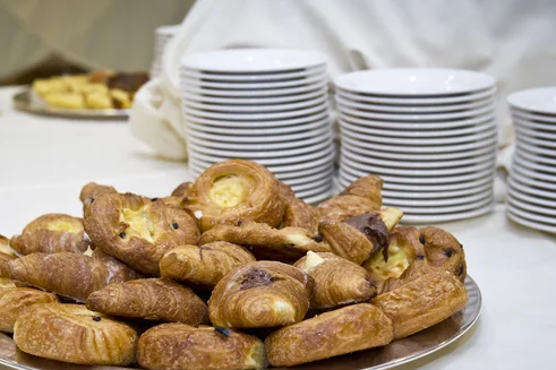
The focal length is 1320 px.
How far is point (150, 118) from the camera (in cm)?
164.0
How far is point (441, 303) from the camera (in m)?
0.995
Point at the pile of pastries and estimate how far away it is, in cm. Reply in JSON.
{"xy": [210, 277], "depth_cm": 101.4}
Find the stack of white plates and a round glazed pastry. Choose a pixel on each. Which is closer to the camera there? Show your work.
Stack of white plates: pixel (421, 138), depth ≈ 132.9 cm
Round glazed pastry: pixel (199, 350), depth ≈ 94.0 cm
Comparison: 94.0 < 132.9
Closer to the camera: round glazed pastry
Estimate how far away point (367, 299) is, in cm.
98.1
